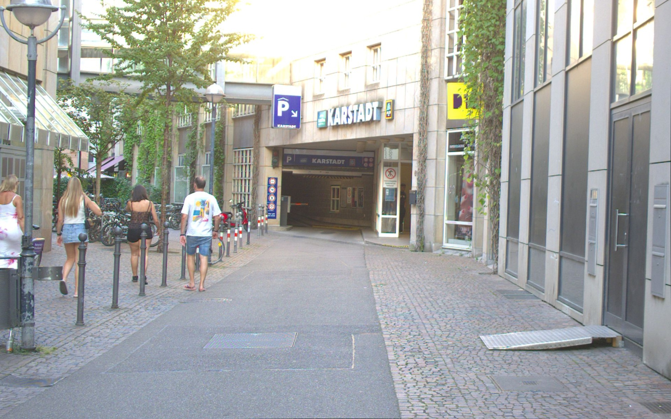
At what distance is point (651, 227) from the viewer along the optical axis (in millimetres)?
11580

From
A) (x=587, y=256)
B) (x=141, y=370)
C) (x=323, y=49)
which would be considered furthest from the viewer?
(x=323, y=49)

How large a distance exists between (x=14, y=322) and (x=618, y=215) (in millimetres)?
6235

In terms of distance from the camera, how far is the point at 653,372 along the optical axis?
405 inches

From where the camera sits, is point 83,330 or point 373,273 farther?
point 373,273

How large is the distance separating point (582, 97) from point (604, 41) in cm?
179

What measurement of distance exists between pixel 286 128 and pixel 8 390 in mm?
35831

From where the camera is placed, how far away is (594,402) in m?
8.88

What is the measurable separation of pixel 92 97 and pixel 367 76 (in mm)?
8843

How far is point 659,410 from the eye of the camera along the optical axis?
8633 mm

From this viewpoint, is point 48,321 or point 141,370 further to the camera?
point 48,321

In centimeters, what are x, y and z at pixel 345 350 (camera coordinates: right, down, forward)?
(12, 139, 1149)

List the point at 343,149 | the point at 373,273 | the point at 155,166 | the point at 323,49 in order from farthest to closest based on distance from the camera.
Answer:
the point at 155,166 > the point at 343,149 > the point at 323,49 > the point at 373,273

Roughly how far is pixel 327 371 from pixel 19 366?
2847 millimetres

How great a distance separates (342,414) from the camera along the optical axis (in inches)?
327

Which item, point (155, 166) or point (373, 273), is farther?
point (155, 166)

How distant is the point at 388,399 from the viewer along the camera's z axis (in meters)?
8.84

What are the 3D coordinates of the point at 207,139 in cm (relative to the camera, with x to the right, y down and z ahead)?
(-595, -312, 5666)

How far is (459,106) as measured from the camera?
26.4 metres

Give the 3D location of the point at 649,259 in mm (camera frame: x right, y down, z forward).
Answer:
(2918, 502, 11046)

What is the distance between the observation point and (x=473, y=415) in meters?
8.28

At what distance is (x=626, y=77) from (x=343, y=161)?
34344 millimetres

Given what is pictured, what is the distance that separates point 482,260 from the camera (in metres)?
27.9
